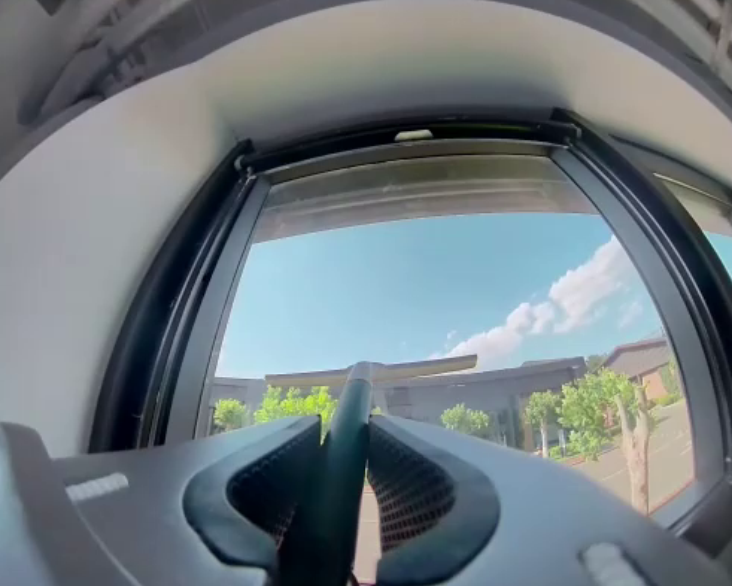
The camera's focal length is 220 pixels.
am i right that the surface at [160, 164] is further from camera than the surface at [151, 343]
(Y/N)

Y.

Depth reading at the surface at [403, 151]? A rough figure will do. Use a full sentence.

The camera is separated from the surface at [403, 151] by 0.50 metres.

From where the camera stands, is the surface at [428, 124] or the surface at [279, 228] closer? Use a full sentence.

The nearer to the camera, of the surface at [428, 124] and the surface at [279, 228], is the surface at [428, 124].

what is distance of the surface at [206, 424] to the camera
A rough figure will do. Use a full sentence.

From the lens, the surface at [206, 424] is about 0.26 metres away.

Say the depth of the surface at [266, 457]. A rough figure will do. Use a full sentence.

Measured from the camera, the surface at [266, 457] is 0.06 metres away.

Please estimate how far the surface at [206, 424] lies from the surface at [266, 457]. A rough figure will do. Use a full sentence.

The surface at [206, 424] and the surface at [266, 457] sit about 0.33 metres from each other.

